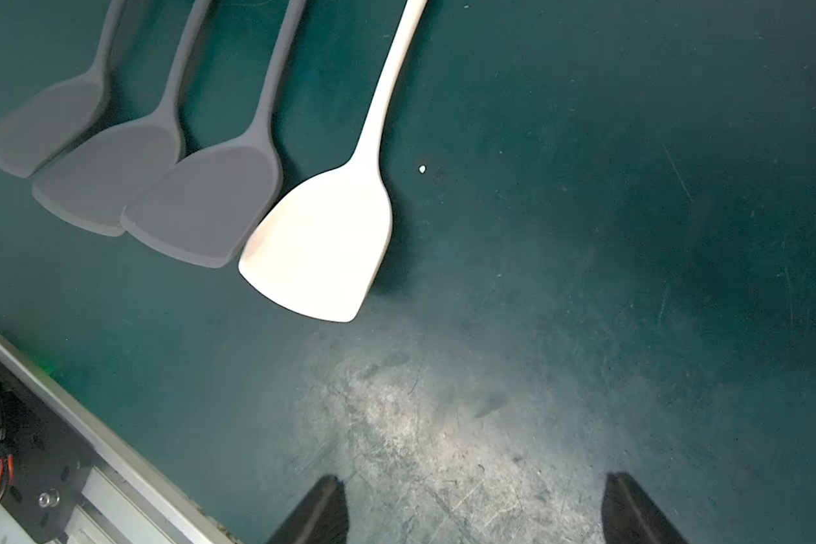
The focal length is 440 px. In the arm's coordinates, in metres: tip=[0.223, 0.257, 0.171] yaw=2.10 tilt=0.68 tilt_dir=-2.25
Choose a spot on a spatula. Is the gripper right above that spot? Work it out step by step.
Spatula: pixel (313, 252)
Going straight down, the gripper lands at: (547, 396)
Gap right in the image ≈ -0.140 m
Gap up in the image ≈ 0.078 m
Image right, in the arm's axes = (cos(yaw), sin(yaw)) = (cos(2.10), sin(2.10)) = (-0.505, 0.863)
Image up, in the arm's axes = (-sin(yaw), cos(yaw)) = (-0.863, -0.505)
Move = gap right · image right + gap up · image up = -0.140 · (-0.505, 0.863) + 0.078 · (-0.863, -0.505) = (0.003, -0.160) m
Goal = tip + move = (0.223, 0.257) + (0.003, -0.160) = (0.226, 0.097) m
Length of the move = √(0.003² + (-0.160)²) = 0.160 m
Lined up (within 0.02 m)? 0.160 ≥ 0.02, so no
